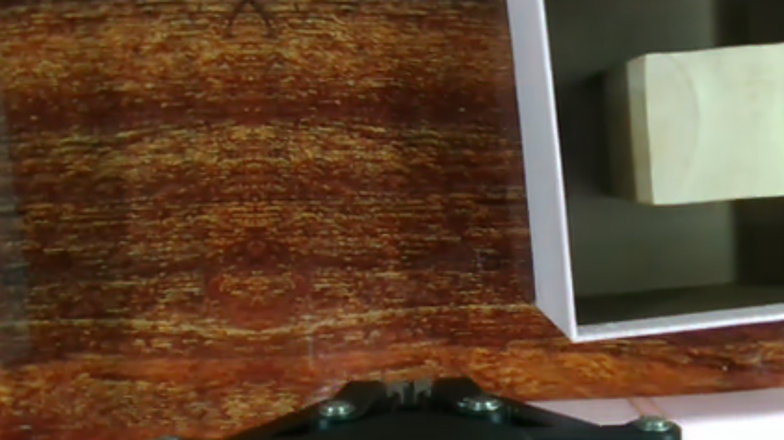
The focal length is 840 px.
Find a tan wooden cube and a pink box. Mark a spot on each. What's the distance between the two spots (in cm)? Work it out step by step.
Tan wooden cube: pixel (706, 123), depth: about 32.7 cm
Pink box: pixel (541, 168), depth: about 34.3 cm
Difference in the image plane: about 6.4 cm
Depth difference = 34.3 - 32.7 = 1.6 cm
Distance = sqrt(difference in the image plane^2 + depth difference^2) = sqrt(6.4^2 + 1.6^2) = 6.6 cm
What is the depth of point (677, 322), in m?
0.324
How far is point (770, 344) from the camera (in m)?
0.397
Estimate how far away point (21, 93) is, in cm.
37.5
